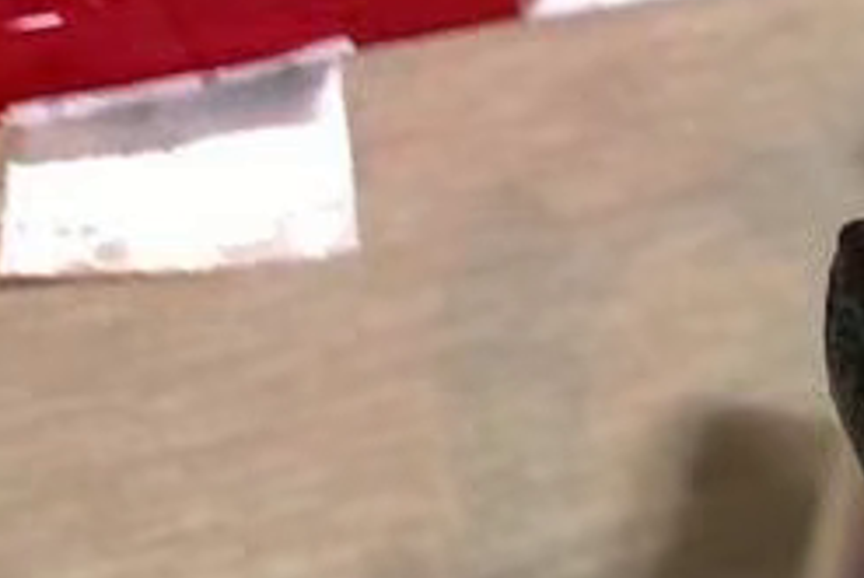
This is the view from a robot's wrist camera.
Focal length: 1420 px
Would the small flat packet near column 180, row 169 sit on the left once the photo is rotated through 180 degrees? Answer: No.
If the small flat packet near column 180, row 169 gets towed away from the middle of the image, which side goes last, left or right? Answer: Right.
